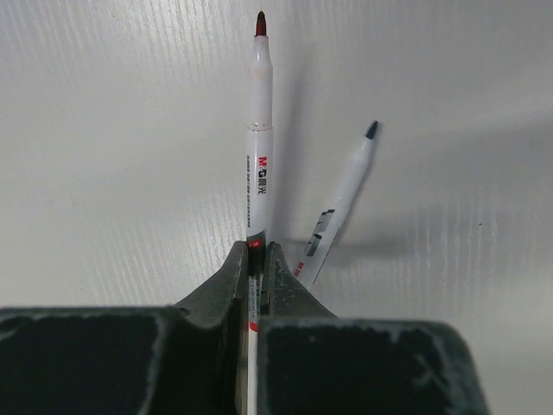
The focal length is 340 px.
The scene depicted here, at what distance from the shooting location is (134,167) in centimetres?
15.8

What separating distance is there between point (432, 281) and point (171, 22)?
156mm

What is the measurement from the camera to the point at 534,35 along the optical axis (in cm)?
11.5

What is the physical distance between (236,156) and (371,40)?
0.070 meters

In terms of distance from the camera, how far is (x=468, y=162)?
0.133 m

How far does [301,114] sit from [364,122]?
0.025m

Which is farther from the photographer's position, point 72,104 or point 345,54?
point 72,104

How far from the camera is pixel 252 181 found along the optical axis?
131 millimetres

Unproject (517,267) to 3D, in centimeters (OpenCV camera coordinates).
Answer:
(10.4, 2.5, 14.3)

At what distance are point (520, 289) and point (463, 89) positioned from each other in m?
0.090

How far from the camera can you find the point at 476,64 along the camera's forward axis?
121 mm

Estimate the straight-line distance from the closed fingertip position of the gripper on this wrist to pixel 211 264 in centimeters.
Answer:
4.0

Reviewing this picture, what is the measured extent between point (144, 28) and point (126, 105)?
1.31 inches

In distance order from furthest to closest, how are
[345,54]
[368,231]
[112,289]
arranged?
[112,289] > [368,231] > [345,54]

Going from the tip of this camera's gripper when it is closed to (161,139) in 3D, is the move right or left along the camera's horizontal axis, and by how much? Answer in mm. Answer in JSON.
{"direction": "left", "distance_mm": 53}

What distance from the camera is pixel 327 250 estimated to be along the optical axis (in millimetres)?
154

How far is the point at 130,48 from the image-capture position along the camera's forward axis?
0.140 meters

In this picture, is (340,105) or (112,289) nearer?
(340,105)

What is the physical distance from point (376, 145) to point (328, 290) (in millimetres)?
71

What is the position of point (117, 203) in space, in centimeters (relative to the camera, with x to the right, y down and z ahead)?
(-7.8, -0.3, 16.7)

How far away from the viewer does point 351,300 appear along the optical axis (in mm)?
162

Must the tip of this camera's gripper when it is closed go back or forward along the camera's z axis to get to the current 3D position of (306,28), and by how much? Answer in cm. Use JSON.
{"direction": "back", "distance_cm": 2.3}

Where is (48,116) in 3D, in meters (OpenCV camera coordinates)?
(-0.107, -0.044, 0.157)

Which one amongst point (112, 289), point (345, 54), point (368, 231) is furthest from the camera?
point (112, 289)

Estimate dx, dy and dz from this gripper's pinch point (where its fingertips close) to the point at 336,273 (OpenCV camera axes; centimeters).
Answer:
(2.7, 1.1, 1.0)

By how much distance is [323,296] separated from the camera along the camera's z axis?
6.46 inches
